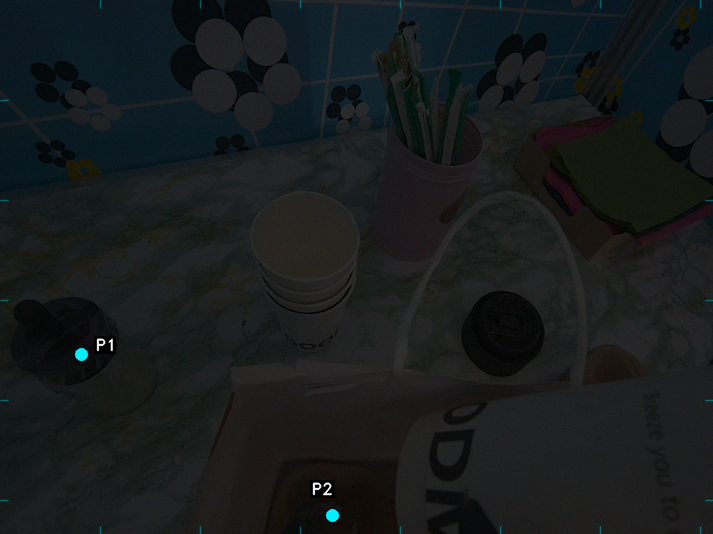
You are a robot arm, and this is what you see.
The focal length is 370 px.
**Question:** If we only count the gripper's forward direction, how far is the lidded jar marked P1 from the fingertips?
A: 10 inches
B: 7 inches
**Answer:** B

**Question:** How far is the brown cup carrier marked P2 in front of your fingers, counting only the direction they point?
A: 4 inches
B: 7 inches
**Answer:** B

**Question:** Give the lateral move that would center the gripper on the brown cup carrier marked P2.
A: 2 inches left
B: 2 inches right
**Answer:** A

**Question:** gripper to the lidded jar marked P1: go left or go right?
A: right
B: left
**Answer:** B

